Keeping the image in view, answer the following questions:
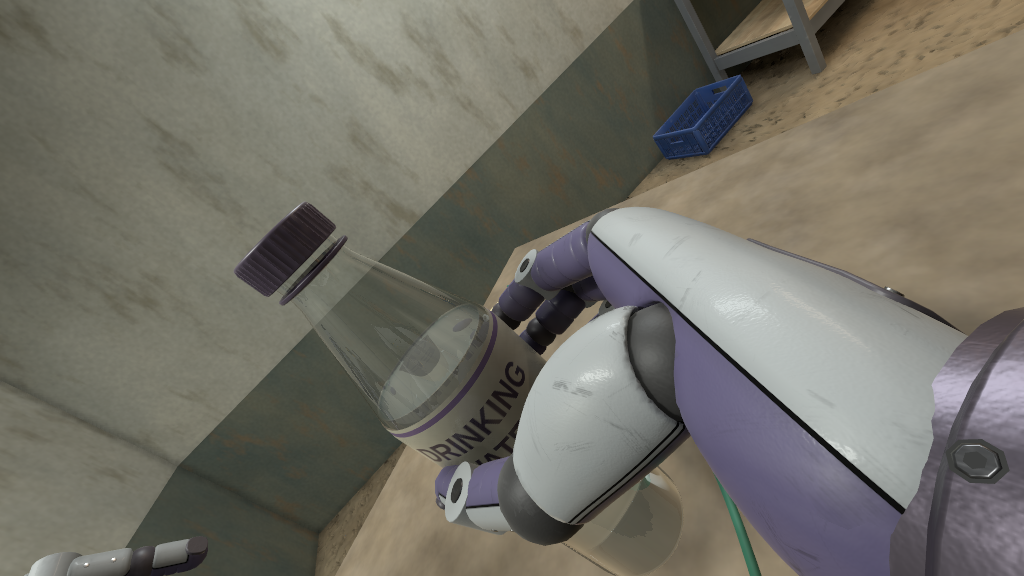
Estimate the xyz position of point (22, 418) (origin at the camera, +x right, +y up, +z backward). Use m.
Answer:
(-1.788, -0.477, -1.480)

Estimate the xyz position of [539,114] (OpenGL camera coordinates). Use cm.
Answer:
(13.9, 87.9, -205.3)

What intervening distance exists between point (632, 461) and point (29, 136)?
224.9cm

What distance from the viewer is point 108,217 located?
1543mm

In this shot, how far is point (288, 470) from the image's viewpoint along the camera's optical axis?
6.505 feet

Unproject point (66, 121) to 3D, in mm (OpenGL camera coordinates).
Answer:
(-1590, 594, -1446)

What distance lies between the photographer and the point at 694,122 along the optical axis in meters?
2.335

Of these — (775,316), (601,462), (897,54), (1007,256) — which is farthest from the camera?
(897,54)

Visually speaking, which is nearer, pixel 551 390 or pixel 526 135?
pixel 551 390

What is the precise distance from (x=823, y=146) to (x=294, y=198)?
6.111 feet

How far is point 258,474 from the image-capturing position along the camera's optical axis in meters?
1.936

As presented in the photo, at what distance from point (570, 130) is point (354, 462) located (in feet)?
6.765

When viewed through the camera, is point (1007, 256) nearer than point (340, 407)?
Yes

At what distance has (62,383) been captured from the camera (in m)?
1.600

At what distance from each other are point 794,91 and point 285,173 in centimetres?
235.7

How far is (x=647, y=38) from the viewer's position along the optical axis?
2176 mm

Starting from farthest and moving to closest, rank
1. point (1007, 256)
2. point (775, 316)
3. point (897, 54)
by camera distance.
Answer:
1. point (897, 54)
2. point (1007, 256)
3. point (775, 316)

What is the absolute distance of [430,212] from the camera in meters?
1.963

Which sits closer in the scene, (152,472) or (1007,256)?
(1007,256)

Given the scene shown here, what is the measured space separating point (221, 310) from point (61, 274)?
521 mm

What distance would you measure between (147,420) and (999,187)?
245.3 cm

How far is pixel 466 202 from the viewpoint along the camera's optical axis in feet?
6.613

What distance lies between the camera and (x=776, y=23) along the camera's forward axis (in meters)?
1.972
